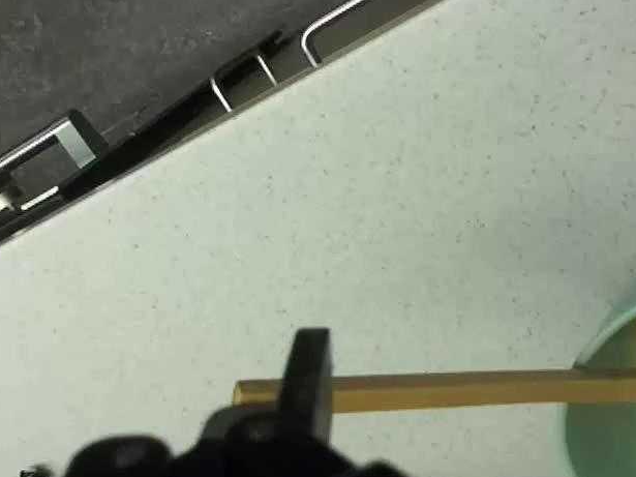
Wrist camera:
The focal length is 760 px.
By what amount is point (506, 109) deeper than point (261, 420) in centimeters?

22.5 centimetres.

Length of the straight line joining point (344, 268) and point (425, 430) in centimeters?

12.0 centimetres.

From the camera's point of view, which is nearer: point (8, 120) or point (62, 414)?

Point (62, 414).

quick check: point (344, 268) or point (163, 449) closer to cam?

Point (163, 449).

Looking at this photo, what's the depth of point (425, 430) in centimeters?

45.5 centimetres.

Estimate the true distance between point (261, 420) and point (62, 414). I need it in centimeters.

46.5 centimetres.

